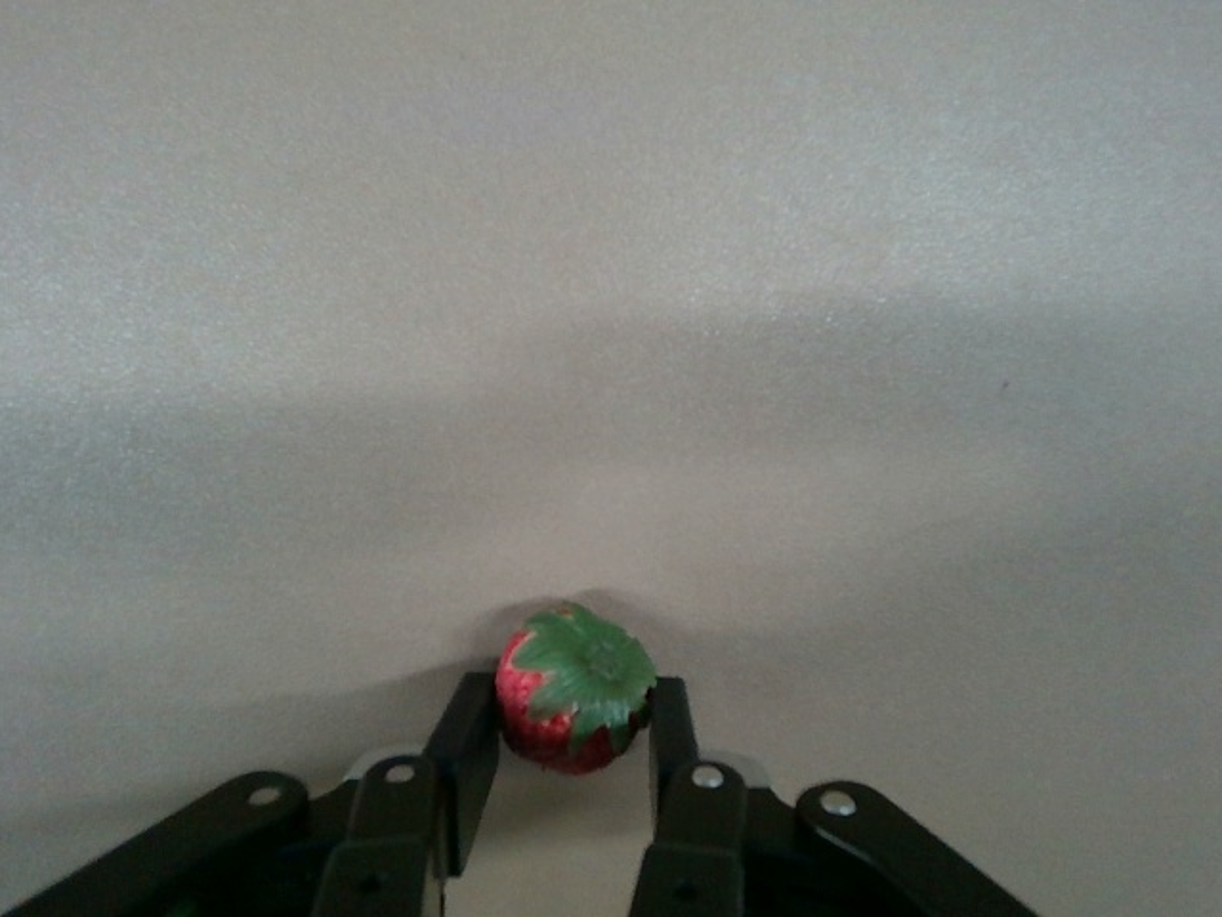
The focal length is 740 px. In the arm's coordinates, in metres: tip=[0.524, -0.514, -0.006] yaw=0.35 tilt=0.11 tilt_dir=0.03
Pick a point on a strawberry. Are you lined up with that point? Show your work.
Strawberry: pixel (575, 677)
Where the gripper would land: (570, 746)
Gap right in the image: about 0.001 m
Gap up in the image: about 0.024 m
Image right, in the arm's axes = (cos(yaw), sin(yaw)) = (cos(0.35), sin(0.35)) = (0.939, 0.343)
Image up, in the arm's axes = (-sin(yaw), cos(yaw)) = (-0.343, 0.939)
Move = gap right * image right + gap up * image up = 0.001 * (0.939, 0.343) + 0.024 * (-0.343, 0.939) = (-0.007, 0.023) m
New position = tip + move = (0.524, -0.514) + (-0.007, 0.023) = (0.517, -0.491) m
Length of the move = sqrt((-0.007)^2 + 0.023^2) = 0.024 m
Lined up (within 0.02 m)? 0.024 >= 0.02, so no
